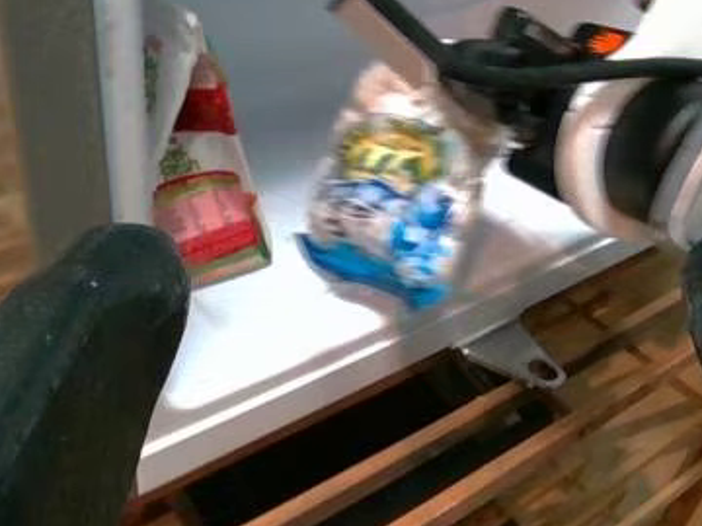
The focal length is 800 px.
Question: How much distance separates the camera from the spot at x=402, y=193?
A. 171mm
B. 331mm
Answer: B. 331mm

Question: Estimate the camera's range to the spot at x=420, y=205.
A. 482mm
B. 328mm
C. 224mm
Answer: B. 328mm

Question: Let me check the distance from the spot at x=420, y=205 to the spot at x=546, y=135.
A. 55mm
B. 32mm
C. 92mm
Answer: C. 92mm

